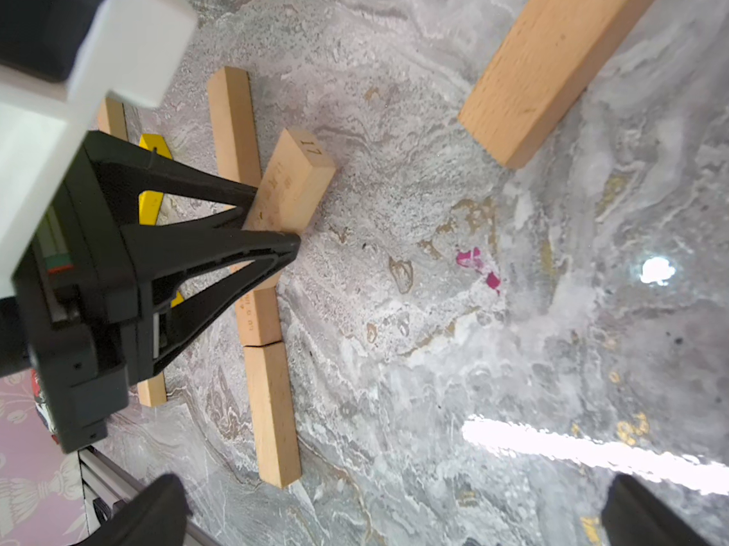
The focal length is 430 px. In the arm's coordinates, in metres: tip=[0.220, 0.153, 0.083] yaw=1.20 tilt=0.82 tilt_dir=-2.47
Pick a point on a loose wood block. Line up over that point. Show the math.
Loose wood block: pixel (588, 10)
Spot straight below the gripper: (538, 398)
Offset right in the image ≈ 0.017 m
Offset up in the image ≈ 0.110 m
Image right, in the arm's axes = (cos(yaw), sin(yaw)) = (cos(1.20), sin(1.20)) = (0.362, 0.932)
Image up, in the arm's axes = (-sin(yaw), cos(yaw)) = (-0.932, 0.362)
Move = offset right × image right + offset up × image up = 0.017 × (0.362, 0.932) + 0.110 × (-0.932, 0.362) = (-0.096, 0.056) m
Goal = tip + move = (0.220, 0.153) + (-0.096, 0.056) = (0.124, 0.209) m
Length of the move = √((-0.096)² + 0.056²) = 0.111 m
Lined up to begin with (within 0.02 m)? 0.111 ≥ 0.02, so no
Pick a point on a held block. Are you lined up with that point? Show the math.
Held block: pixel (297, 170)
Spot straight below the gripper: (538, 398)
Offset right in the image ≈ -0.093 m
Offset up in the image ≈ 0.076 m
Image right, in the arm's axes = (cos(yaw), sin(yaw)) = (cos(1.20), sin(1.20)) = (0.362, 0.932)
Image up, in the arm's axes = (-sin(yaw), cos(yaw)) = (-0.932, 0.362)
Move = offset right × image right + offset up × image up = -0.093 × (0.362, 0.932) + 0.076 × (-0.932, 0.362) = (-0.104, -0.059) m
Goal = tip + move = (0.220, 0.153) + (-0.104, -0.059) = (0.116, 0.094) m
Length of the move = √((-0.104)² + (-0.059)²) = 0.120 m
Lined up (within 0.02 m)? 0.120 ≥ 0.02, so no
